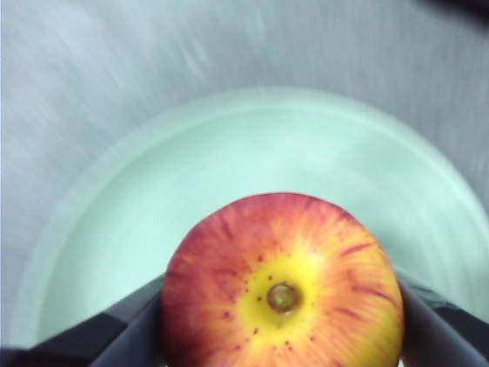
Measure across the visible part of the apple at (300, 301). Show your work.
Physical span ≈ 6.4 cm
Endpoints: (161, 301), (401, 301)
Apparent span = 401 - 161 = 240 px
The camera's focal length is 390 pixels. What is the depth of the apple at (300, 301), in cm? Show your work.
Depth = focal length × physical span / apparent span = 390 × 6.4 / 240 = 10.4 cm
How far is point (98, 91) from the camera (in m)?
0.253
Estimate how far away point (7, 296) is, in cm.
20.3
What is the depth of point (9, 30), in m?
0.289
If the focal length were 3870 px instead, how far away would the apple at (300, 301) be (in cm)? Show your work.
Depth = focal length × physical span / apparent span = 3870 × 6.4 / 240 = 103.2 cm
